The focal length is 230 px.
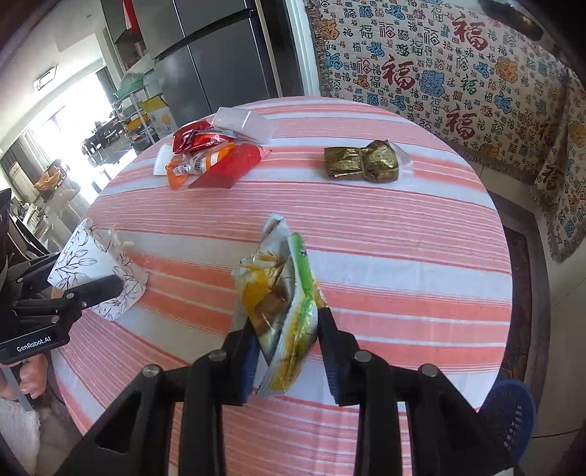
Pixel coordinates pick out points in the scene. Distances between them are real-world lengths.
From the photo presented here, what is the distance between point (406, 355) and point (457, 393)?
0.07 meters

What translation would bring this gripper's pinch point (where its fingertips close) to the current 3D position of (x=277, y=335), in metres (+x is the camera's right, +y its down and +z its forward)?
(-0.006, -0.001, -0.037)

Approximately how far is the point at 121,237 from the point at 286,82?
816 mm

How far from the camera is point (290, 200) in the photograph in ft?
0.69

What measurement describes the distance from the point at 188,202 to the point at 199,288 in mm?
122

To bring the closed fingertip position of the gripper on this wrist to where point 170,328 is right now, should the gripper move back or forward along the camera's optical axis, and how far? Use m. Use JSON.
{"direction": "forward", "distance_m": 0.023}

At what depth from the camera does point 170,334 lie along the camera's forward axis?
14.9 centimetres

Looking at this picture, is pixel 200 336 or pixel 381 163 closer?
pixel 200 336

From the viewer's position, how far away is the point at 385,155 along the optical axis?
0.19 metres

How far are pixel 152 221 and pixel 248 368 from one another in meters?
0.23

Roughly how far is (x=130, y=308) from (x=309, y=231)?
0.18 m

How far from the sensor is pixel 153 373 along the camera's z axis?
0.06 meters

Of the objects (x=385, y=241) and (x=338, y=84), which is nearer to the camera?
(x=385, y=241)

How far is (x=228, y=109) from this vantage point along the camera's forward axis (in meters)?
0.26

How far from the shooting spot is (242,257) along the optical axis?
181 millimetres

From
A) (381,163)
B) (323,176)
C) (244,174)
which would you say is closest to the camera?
(381,163)

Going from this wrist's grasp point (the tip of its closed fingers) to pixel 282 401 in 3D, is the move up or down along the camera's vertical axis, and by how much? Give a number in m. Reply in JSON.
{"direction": "down", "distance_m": 0.052}

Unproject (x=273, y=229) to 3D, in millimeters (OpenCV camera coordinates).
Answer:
(-9, -14, 133)

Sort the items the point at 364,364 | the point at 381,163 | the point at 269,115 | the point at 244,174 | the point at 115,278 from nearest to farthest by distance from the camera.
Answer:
the point at 364,364 → the point at 115,278 → the point at 381,163 → the point at 244,174 → the point at 269,115

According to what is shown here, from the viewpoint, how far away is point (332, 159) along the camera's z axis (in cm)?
21.0

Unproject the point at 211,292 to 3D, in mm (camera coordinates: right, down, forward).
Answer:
(-60, 30, 167)

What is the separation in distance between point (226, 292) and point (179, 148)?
0.658 feet

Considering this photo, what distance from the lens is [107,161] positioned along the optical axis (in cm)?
307.4

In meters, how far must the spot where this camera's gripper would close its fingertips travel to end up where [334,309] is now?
0.03

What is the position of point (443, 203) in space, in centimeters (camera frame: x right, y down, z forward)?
(15.4, -4.9, 18.1)

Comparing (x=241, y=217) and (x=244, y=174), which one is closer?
(x=241, y=217)

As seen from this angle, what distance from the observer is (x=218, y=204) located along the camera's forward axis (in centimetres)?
22.7
